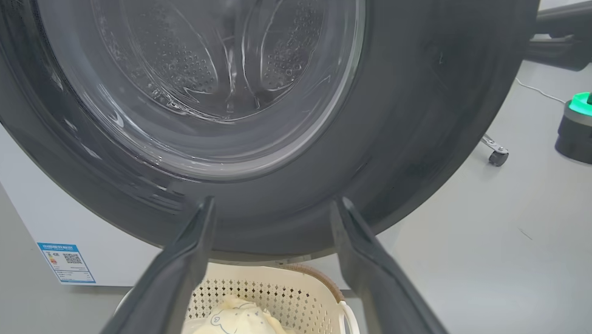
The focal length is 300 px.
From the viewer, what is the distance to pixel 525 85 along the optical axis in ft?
6.315

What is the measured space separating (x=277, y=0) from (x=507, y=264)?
732 mm

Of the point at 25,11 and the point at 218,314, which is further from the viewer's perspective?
the point at 218,314

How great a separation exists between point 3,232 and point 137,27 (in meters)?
0.642

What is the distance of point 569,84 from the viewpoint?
2.005 m

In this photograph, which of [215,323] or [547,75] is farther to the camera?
[547,75]

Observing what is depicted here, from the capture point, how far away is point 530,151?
3.806ft

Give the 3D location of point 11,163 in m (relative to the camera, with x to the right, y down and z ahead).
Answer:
(-0.366, -0.004, 0.347)

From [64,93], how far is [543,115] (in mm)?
1859

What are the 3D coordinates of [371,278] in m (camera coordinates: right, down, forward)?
(0.019, 0.029, 0.079)

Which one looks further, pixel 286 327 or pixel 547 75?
pixel 547 75

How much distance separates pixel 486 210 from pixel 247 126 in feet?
2.529

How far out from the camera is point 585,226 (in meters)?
0.826

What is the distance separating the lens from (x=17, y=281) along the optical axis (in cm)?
51.6

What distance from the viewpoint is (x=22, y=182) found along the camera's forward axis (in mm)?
364

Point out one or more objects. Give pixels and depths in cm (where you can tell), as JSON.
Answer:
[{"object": "washing machine", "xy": [24, 191], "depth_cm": 37.4}, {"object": "castor", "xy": [497, 157], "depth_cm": 104.4}, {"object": "door", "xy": [430, 101]}, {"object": "blue label", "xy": [67, 263], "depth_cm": 46.2}]

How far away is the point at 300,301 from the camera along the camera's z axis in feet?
1.526

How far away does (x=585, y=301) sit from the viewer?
0.627 m
